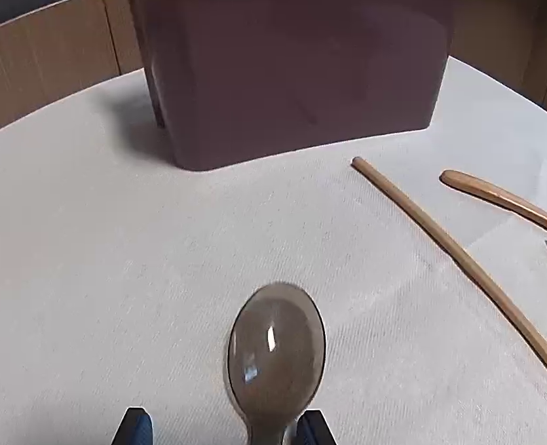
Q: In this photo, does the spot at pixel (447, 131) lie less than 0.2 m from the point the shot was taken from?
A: no
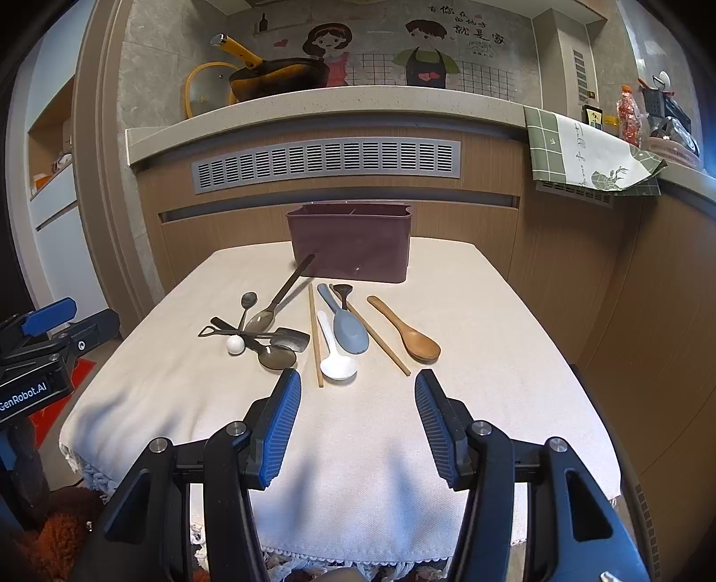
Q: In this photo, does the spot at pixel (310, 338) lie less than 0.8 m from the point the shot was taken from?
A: yes
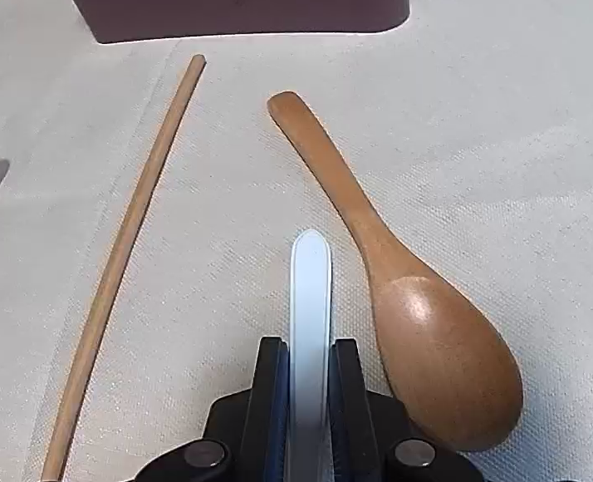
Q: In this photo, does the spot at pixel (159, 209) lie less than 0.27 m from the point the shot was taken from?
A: yes
